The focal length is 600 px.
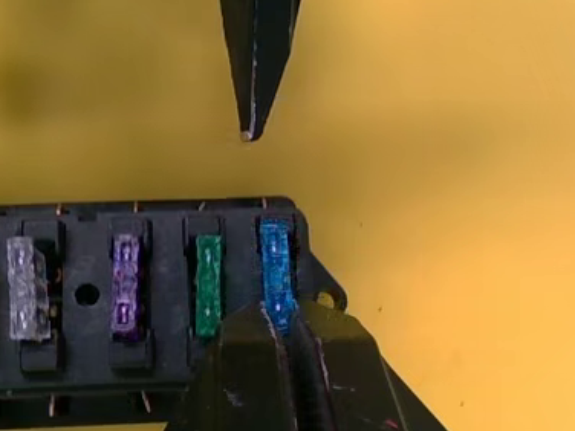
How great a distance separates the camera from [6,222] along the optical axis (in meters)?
0.12

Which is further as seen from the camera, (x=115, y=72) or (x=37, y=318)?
(x=115, y=72)

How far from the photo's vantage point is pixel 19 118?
14.5 cm

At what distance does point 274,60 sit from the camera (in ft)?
0.41

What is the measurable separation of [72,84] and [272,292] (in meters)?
0.08

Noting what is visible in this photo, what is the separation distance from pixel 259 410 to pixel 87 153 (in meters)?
0.10

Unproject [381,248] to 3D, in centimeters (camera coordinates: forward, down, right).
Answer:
(15.4, 0.9, 2.3)

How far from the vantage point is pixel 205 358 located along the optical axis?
7.6 cm

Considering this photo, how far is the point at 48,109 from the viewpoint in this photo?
147 millimetres

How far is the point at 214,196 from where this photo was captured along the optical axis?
0.490ft

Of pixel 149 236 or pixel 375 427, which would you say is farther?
pixel 149 236

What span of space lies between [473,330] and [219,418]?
0.10 metres

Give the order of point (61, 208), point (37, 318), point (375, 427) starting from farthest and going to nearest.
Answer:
point (61, 208)
point (37, 318)
point (375, 427)

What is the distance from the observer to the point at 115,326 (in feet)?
0.35

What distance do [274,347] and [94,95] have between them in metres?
0.10

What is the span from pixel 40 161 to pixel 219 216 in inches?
2.10

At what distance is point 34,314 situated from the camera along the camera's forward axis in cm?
10.4

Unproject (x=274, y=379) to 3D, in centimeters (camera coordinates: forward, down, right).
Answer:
(7.0, 2.0, -0.2)

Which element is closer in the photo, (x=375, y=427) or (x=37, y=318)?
(x=375, y=427)

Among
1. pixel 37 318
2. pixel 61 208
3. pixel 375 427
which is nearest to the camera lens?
pixel 375 427

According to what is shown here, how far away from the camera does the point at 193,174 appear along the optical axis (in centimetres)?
15.0

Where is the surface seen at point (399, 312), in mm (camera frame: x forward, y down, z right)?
(151, 24, 28)

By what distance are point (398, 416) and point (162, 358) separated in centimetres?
5.9
